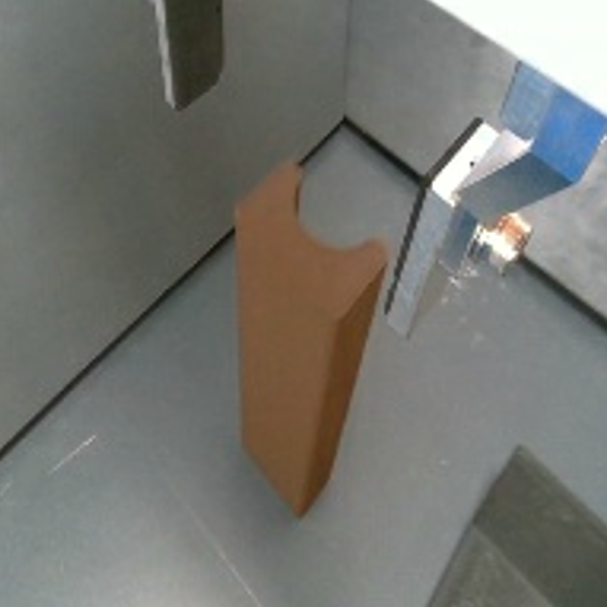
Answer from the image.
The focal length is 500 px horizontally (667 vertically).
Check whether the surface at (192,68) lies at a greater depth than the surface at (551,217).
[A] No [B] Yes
[A]
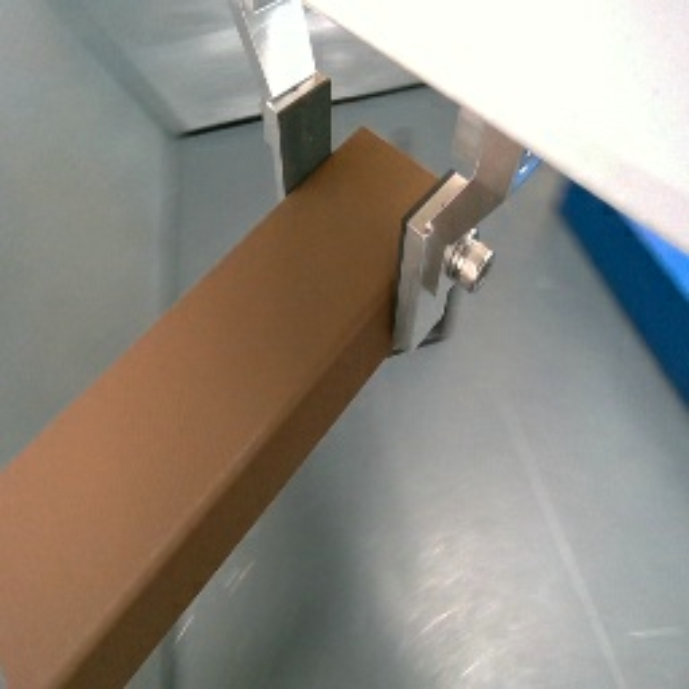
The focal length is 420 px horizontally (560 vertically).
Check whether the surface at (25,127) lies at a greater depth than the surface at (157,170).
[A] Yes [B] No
[B]
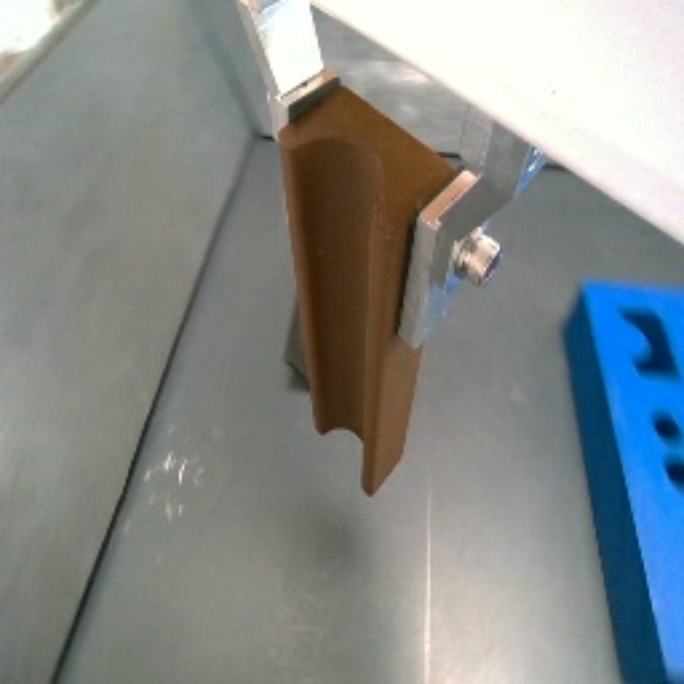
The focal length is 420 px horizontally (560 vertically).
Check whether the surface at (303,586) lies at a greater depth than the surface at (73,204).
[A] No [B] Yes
[A]
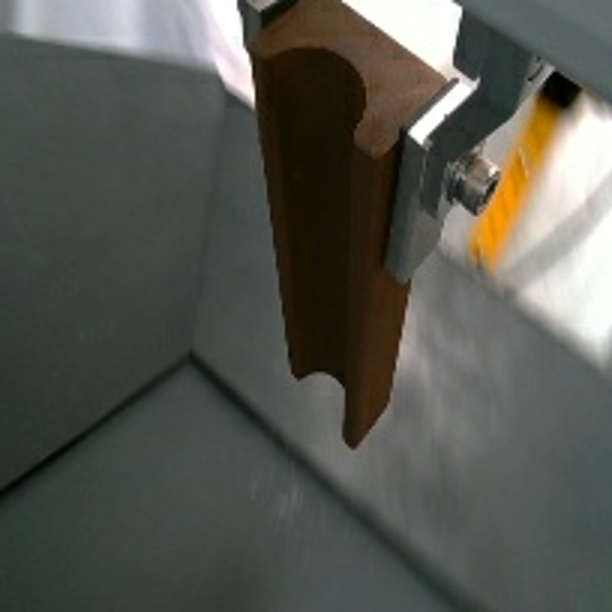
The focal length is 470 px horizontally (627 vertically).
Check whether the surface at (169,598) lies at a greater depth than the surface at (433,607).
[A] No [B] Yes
[A]
